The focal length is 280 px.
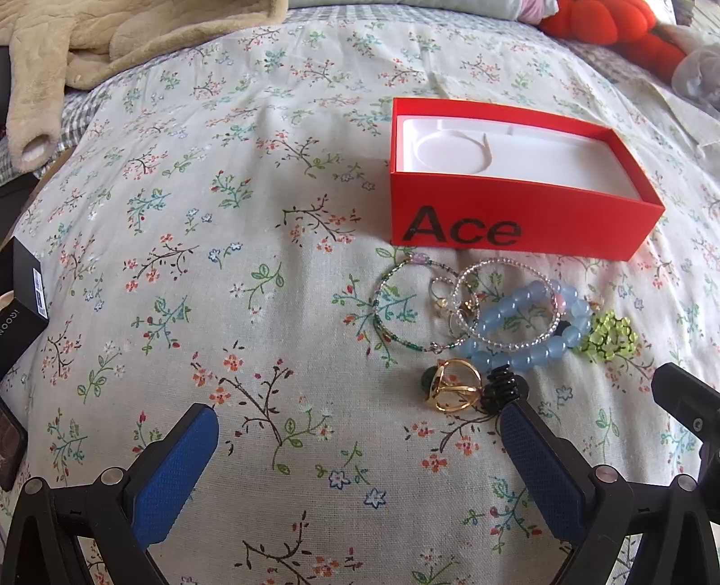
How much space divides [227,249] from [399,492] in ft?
0.573

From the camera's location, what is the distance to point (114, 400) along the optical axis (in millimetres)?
151

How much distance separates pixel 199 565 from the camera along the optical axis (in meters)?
0.106

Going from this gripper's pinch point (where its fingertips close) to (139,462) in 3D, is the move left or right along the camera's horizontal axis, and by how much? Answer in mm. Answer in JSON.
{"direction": "left", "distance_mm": 59}

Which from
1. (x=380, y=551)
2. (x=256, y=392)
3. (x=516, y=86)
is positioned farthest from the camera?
(x=516, y=86)

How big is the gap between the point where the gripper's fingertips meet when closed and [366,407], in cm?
2.8

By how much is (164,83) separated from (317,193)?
0.414m

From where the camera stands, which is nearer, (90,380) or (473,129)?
(90,380)

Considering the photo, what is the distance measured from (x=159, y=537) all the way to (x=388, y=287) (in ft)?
0.532

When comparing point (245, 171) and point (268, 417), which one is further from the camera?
point (245, 171)

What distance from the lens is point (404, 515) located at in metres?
0.123

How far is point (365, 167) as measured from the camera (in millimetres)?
239

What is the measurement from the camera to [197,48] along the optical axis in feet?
1.164

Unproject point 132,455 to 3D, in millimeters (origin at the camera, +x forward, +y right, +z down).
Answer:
(134, -123, 82)

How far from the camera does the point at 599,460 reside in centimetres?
11.8

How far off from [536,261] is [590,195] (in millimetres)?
58

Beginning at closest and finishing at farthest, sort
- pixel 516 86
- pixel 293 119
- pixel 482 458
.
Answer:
pixel 482 458 → pixel 293 119 → pixel 516 86

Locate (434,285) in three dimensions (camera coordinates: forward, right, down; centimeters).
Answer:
(18.8, 4.3, -1.0)

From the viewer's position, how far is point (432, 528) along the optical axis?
11.9 cm

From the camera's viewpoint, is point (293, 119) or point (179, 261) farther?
point (293, 119)

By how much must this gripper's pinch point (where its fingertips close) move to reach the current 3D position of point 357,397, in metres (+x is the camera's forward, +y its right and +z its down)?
(0.027, -0.001, 0.011)

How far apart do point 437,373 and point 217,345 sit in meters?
0.118

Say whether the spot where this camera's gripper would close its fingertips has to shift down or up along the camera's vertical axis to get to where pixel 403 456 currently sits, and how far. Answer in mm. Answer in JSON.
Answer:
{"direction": "down", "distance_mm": 35}

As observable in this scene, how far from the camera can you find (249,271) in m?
0.196

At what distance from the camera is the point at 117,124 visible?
1.223 feet

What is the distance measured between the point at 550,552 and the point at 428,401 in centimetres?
10.2

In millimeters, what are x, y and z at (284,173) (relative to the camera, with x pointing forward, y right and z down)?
(235, -58, -99)
